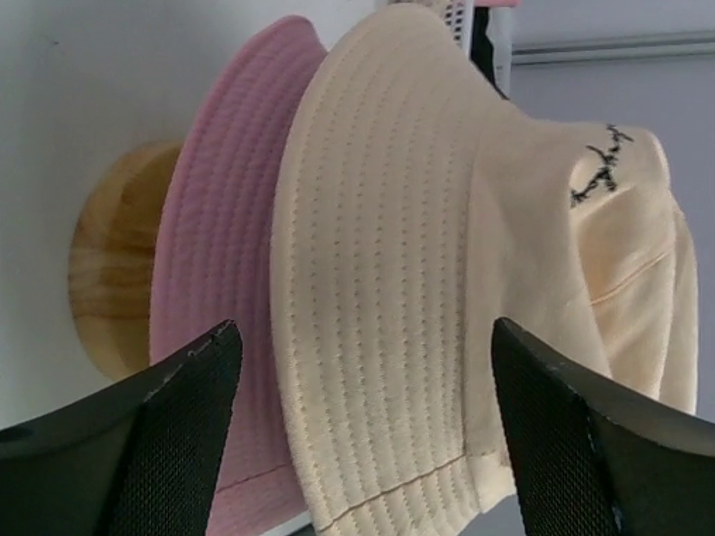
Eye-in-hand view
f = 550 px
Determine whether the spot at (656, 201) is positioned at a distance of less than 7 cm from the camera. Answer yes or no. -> No.
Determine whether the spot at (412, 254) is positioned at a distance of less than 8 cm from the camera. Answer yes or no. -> No.
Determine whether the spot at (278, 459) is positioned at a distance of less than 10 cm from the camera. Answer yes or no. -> No.
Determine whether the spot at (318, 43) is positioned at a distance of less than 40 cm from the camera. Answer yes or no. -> Yes.
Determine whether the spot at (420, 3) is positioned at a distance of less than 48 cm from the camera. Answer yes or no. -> No.
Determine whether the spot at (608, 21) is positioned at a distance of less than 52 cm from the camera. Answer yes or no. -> No.
